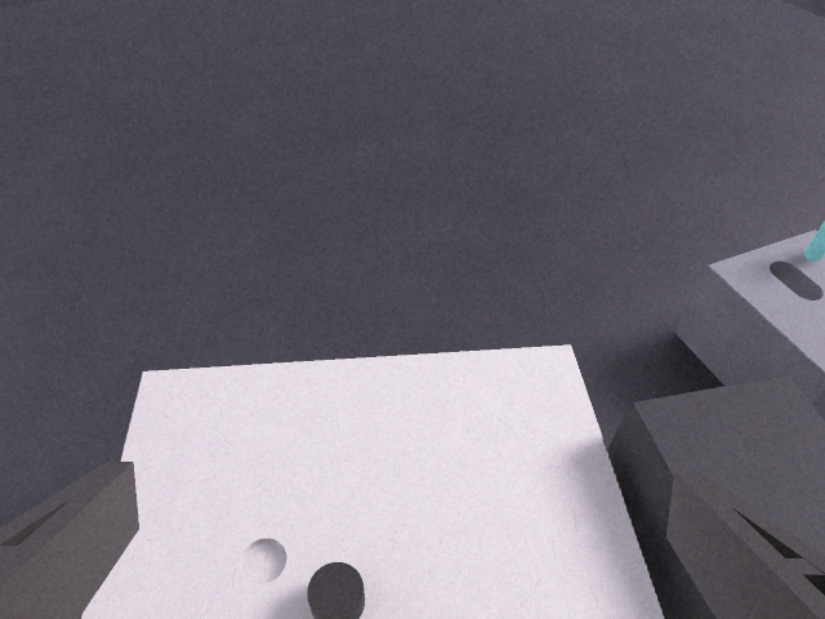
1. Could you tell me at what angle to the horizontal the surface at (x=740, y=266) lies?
Approximately 0°.
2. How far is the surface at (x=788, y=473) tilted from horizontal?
Approximately 0°.
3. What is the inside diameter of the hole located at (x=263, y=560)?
Approximately 1.5 centimetres.
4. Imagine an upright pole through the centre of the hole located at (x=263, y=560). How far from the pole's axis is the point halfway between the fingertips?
Approximately 5.5 centimetres.
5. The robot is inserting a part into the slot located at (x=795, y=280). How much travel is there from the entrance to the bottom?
Approximately 0.9 centimetres.
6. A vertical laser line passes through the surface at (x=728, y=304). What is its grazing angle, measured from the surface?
Approximately 0°.
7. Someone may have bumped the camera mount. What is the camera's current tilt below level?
Approximately 47°.
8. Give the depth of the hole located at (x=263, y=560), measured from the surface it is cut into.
Approximately 0.3 centimetres.
